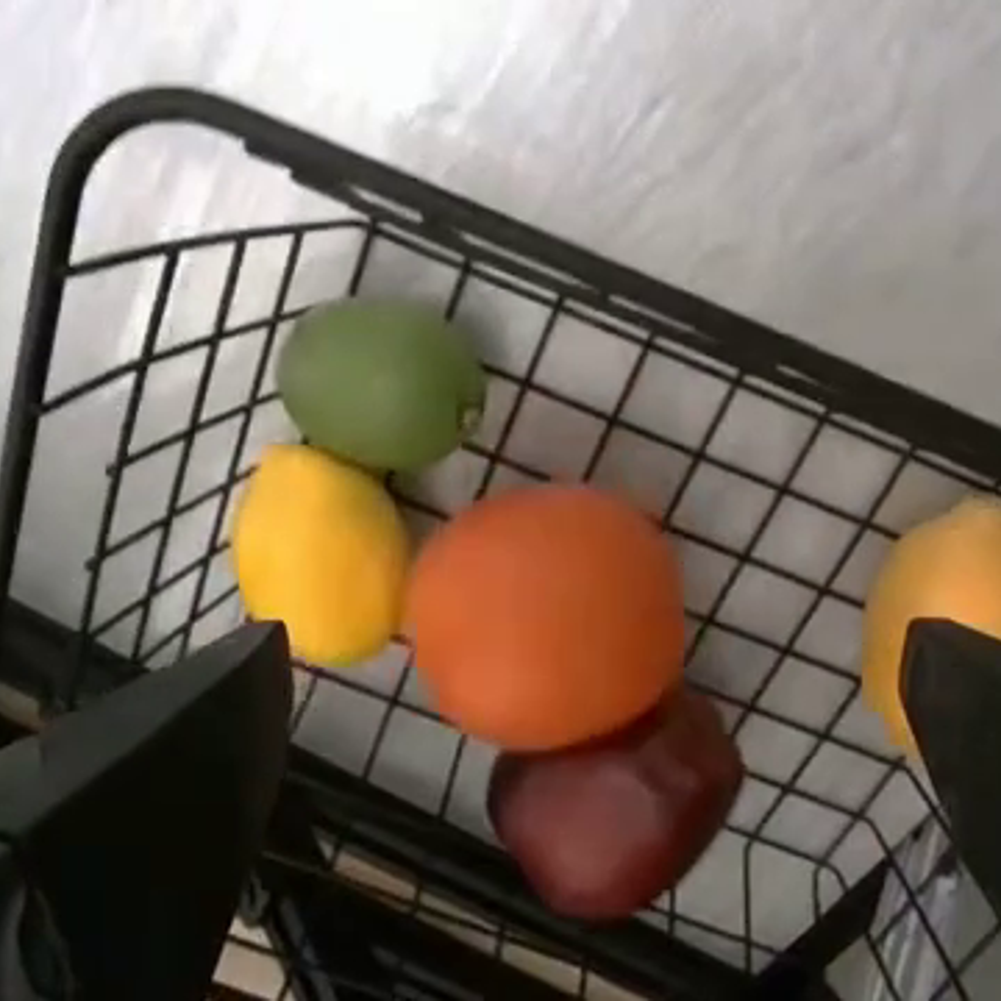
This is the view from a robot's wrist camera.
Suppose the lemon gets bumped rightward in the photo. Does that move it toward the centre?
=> yes
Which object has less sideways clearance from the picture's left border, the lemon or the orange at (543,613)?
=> the lemon
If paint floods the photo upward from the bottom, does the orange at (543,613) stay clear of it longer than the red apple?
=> yes
